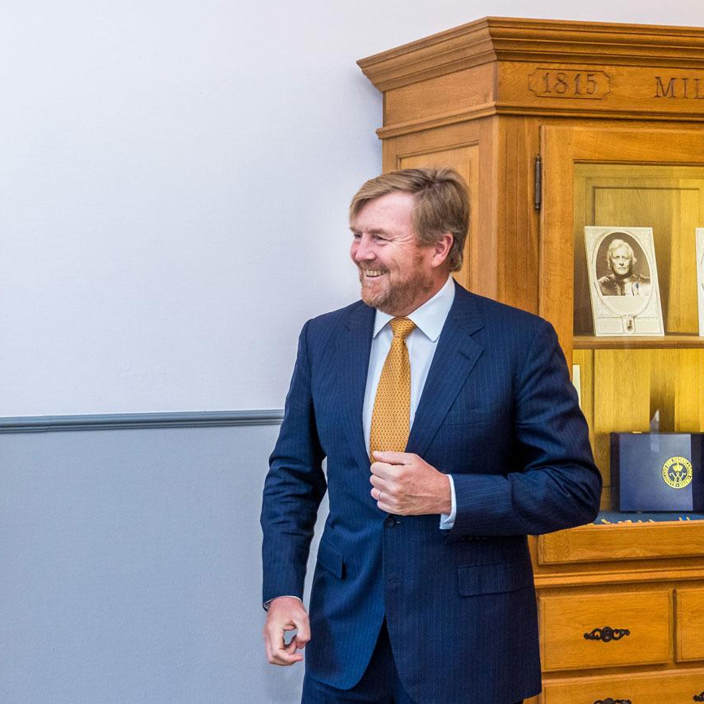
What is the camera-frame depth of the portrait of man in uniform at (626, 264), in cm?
283.6
